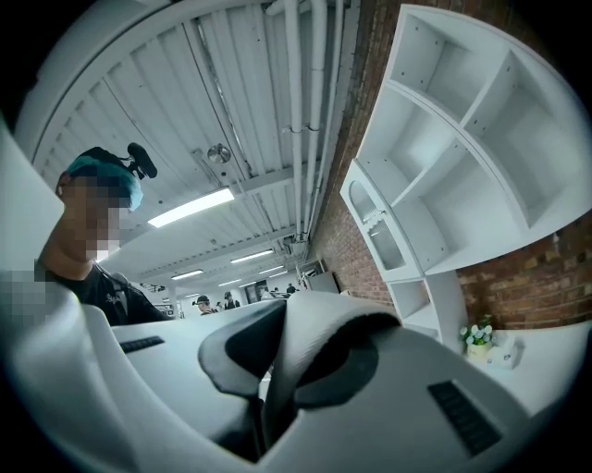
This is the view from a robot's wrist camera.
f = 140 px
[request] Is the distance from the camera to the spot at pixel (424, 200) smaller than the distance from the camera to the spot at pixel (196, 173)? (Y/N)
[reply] Y
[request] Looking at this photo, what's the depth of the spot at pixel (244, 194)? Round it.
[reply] roughly 6 feet
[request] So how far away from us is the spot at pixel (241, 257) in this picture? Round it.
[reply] roughly 12 feet
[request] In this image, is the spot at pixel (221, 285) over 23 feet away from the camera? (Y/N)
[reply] N
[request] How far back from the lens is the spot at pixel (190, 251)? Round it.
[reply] roughly 11 feet
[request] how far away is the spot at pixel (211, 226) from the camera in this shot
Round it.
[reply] roughly 9 feet
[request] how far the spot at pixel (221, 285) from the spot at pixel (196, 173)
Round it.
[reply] roughly 13 feet
